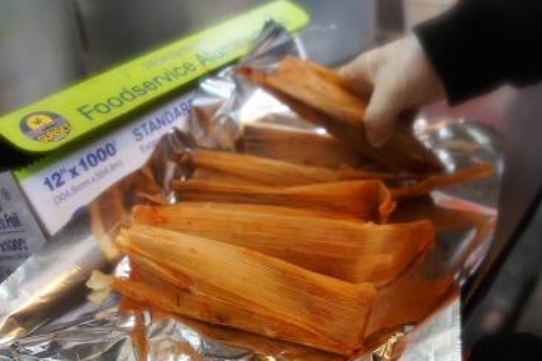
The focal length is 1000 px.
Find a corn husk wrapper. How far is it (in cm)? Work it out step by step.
Position in the image: (302, 238)
Edges: (133, 212), (429, 247)
Size in pixels = sqrt((429 - 133)^2 + (247 - 212)^2) = 298 px
Real size: about 17.8 cm
Distance = focal length * real size / size in pixels = 1000 * 17.8 / 298 = 59.7 cm
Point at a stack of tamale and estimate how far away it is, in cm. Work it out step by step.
Position in the image: (287, 222)
Edges: (124, 296), (488, 166)
Size in pixels = sqrt((488 - 124)^2 + (296 - 166)^2) = 387 px
Real size: about 23.2 cm
Distance = focal length * real size / size in pixels = 1000 * 23.2 / 387 = 59.9 cm
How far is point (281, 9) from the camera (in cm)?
80.2
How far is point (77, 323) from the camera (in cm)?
57.1
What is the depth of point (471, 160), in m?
0.76
